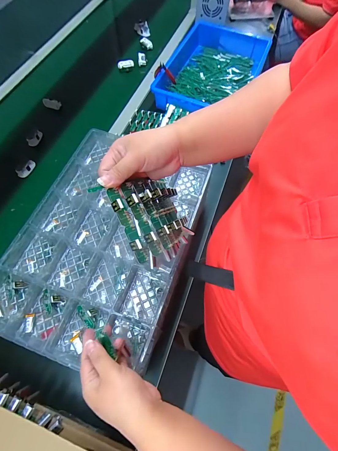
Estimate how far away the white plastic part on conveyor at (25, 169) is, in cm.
66.7
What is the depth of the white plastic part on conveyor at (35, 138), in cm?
70.9
